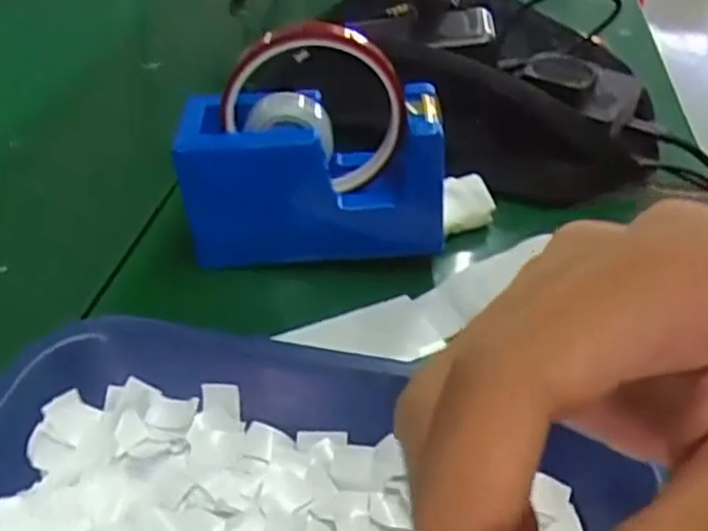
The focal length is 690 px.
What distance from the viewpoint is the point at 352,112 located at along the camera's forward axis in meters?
0.446

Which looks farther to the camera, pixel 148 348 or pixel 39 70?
pixel 39 70

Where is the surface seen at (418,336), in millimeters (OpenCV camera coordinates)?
(32, 36, 346)

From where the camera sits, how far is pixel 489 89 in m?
0.436

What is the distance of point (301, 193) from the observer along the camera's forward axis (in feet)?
1.126

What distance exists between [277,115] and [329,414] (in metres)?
0.149

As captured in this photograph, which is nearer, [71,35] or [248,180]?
[248,180]

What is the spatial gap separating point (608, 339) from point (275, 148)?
9.47 inches

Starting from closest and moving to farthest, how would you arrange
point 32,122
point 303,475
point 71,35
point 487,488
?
point 487,488
point 303,475
point 71,35
point 32,122

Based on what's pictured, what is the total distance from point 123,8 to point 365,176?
1.623 feet

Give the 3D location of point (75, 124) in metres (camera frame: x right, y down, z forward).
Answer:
(-0.344, -0.174, 0.853)

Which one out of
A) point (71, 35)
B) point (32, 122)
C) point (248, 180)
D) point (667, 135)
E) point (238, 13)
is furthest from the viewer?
point (32, 122)

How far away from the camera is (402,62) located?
444mm

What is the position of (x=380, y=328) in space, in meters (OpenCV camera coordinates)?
(0.014, 0.032, 0.348)

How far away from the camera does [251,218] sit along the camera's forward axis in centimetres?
35.2

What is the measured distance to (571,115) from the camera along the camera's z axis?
0.429 metres

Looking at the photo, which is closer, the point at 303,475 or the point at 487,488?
the point at 487,488

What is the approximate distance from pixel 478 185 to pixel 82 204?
669 mm

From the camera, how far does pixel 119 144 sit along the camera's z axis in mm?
865

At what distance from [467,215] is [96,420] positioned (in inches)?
8.94

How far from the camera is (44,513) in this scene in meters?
0.242

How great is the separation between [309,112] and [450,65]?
0.148 meters

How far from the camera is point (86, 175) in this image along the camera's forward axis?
0.896 metres
